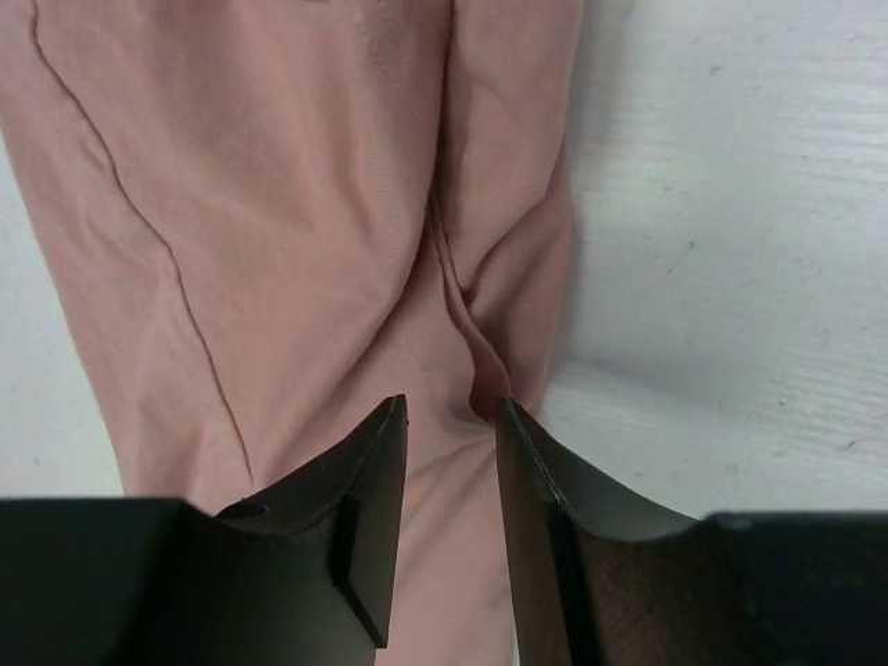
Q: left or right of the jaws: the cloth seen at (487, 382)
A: right
